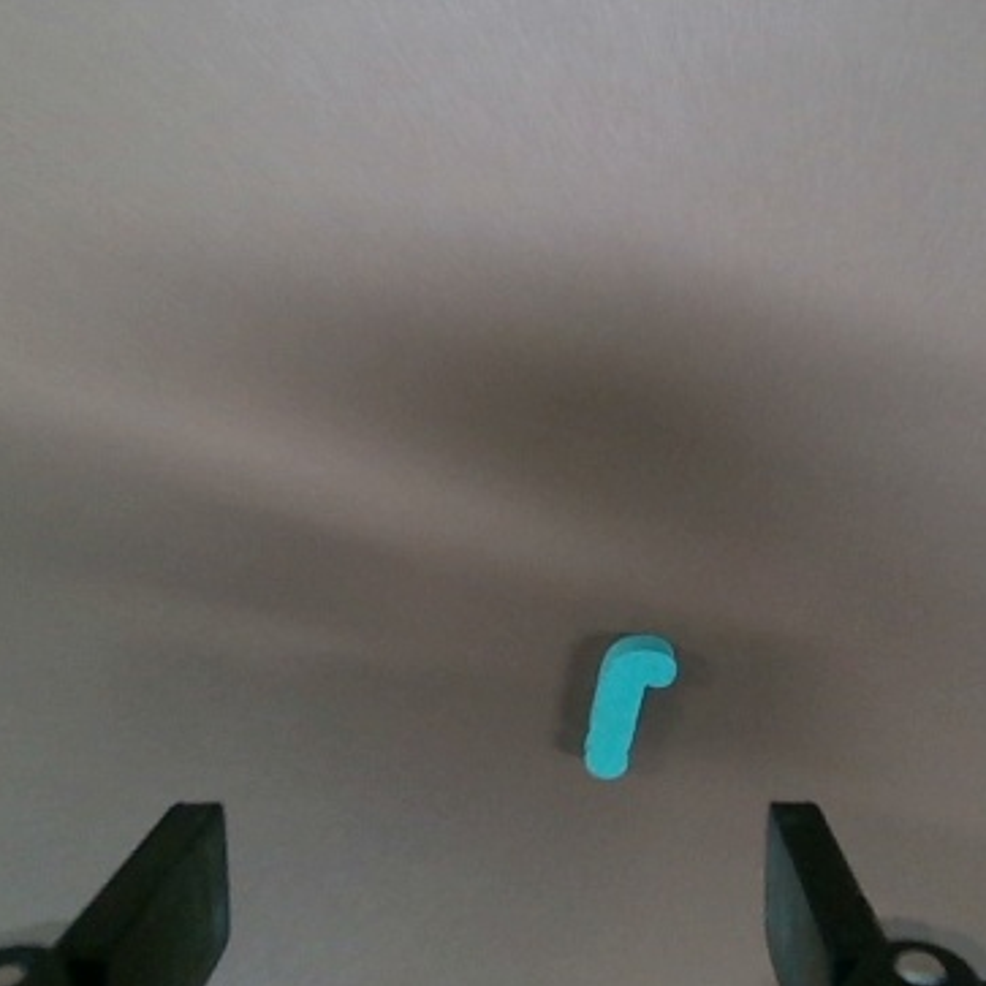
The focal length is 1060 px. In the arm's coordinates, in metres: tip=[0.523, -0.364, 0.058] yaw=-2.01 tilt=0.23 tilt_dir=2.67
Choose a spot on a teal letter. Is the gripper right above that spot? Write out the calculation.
Teal letter: at (626, 704)
Spot straight below the gripper: (516, 628)
Error right in the picture ~ 0.024 m
Error up in the picture ~ -0.015 m
Picture right, in the arm's axes = (cos(yaw), sin(yaw)) = (cos(-2.01), sin(-2.01)) = (-0.425, -0.905)
Picture up, in the arm's axes = (-sin(yaw), cos(yaw)) = (0.905, -0.425)
Move = error right * picture right + error up * picture up = 0.024 * (-0.425, -0.905) + (-0.015) * (0.905, -0.425) = (-0.024, -0.015) m
Target = tip + move = (0.523, -0.364) + (-0.024, -0.015) = (0.499, -0.379) m
Distance to move = sqrt((-0.024)**2 + (-0.015)**2) = 0.028 m
Lined up (within 0.02 m)? 0.028 >= 0.02, so no
